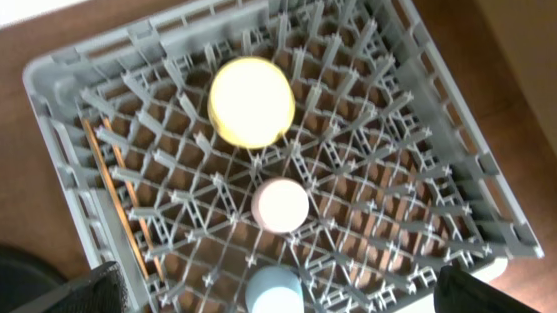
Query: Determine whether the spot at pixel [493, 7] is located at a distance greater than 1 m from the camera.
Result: no
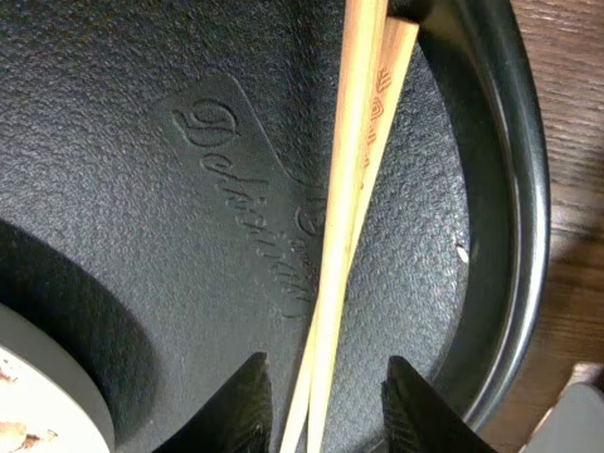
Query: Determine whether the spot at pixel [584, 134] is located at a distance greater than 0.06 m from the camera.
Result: yes
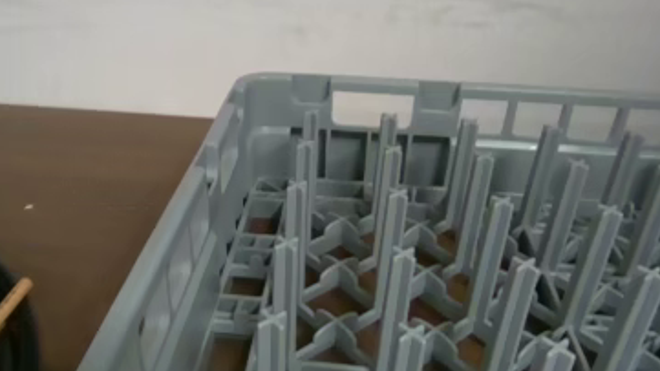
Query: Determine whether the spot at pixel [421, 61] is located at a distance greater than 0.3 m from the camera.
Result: yes
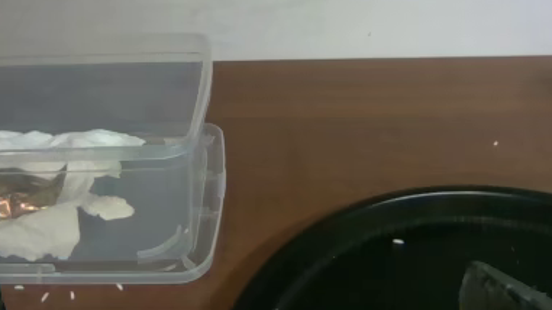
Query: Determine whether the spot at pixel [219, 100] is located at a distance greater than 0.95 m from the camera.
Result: no
